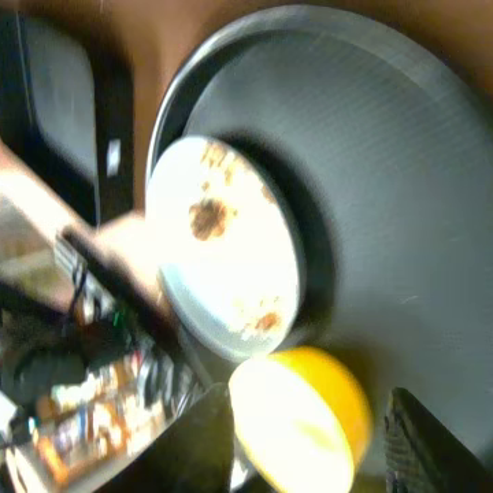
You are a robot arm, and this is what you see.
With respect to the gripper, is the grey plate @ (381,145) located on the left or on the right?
right
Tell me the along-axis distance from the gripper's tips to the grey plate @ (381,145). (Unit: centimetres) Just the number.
18.9
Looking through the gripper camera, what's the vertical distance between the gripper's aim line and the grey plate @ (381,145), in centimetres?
up 1.6
